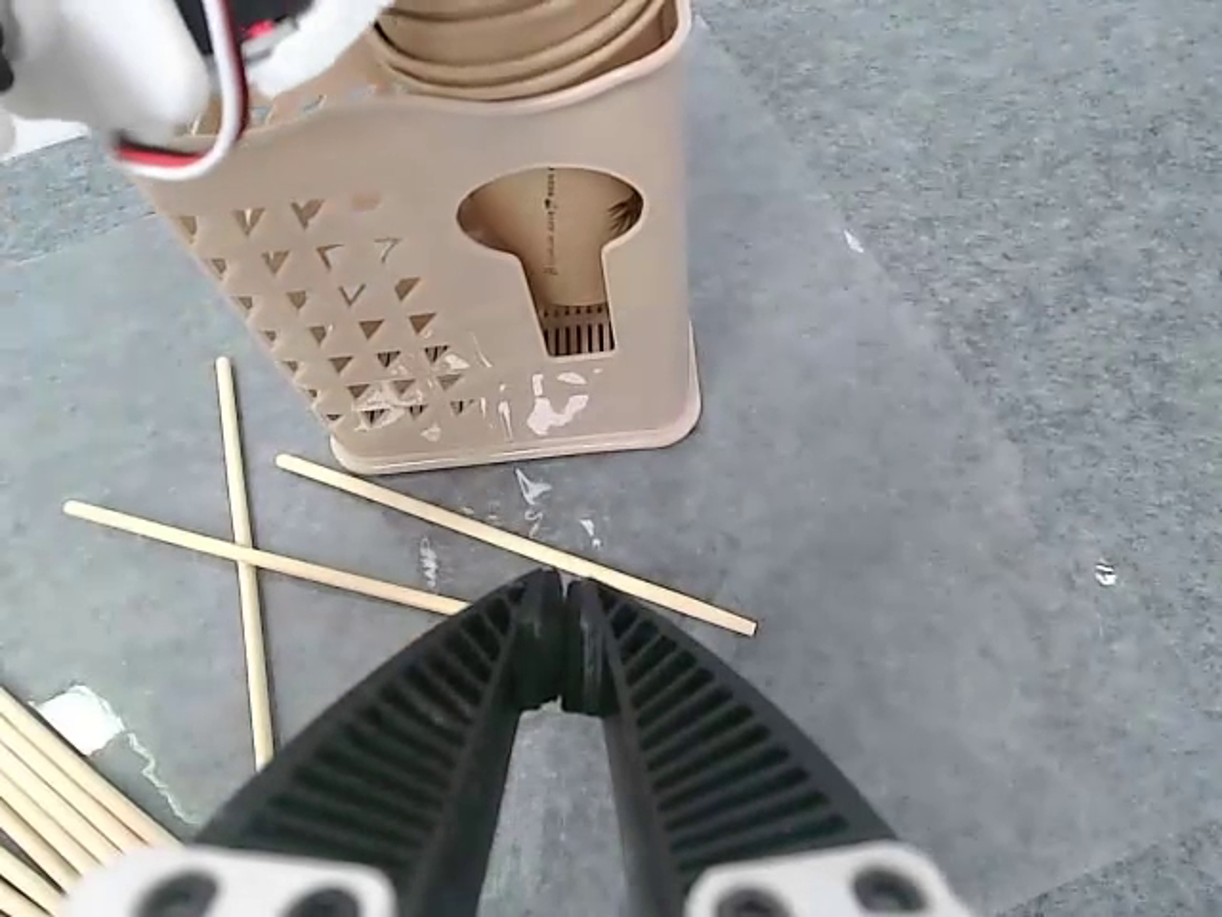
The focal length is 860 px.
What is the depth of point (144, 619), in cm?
31.6
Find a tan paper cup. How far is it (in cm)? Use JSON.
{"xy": [524, 33], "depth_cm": 18.9}
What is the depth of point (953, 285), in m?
0.356
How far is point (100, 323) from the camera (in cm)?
40.1
